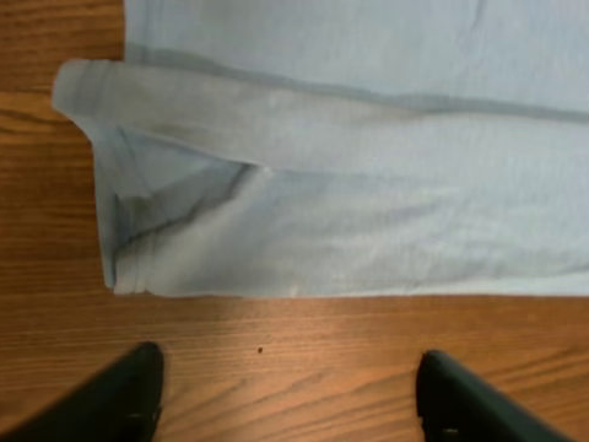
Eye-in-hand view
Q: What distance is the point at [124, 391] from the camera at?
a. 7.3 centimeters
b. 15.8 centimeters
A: a
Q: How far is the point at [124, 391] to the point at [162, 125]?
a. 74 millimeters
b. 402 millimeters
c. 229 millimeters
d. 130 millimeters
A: d
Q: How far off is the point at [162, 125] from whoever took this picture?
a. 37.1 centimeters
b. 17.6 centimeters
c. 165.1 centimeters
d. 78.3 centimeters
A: b
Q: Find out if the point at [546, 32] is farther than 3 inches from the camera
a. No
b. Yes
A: b
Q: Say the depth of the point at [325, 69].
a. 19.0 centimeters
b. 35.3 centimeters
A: a
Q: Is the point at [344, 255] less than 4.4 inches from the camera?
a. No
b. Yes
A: a
